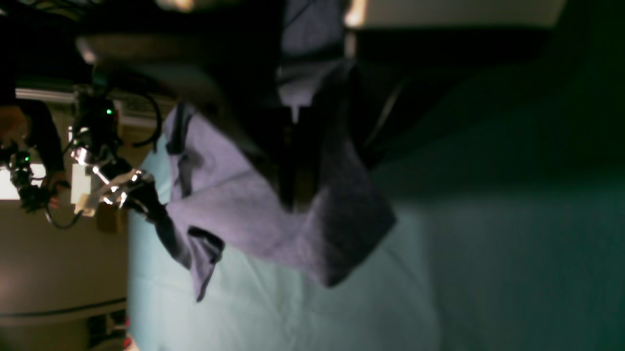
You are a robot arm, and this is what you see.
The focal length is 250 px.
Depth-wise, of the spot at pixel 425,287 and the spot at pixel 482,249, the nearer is the spot at pixel 482,249.
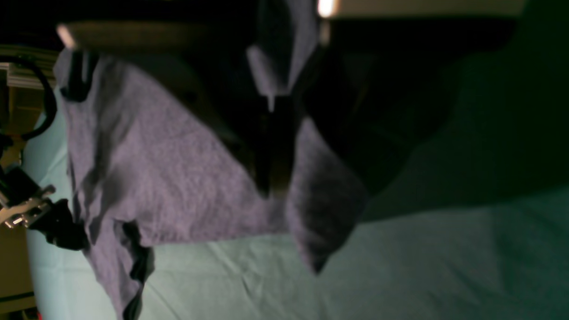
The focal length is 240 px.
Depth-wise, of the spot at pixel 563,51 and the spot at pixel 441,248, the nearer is the spot at pixel 563,51.
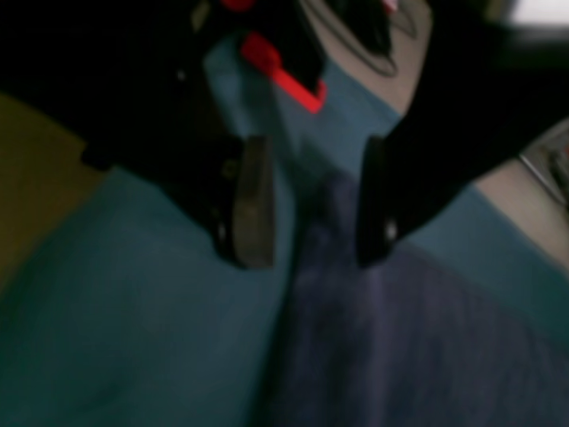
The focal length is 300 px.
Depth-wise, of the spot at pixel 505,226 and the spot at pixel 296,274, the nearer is the spot at pixel 296,274.
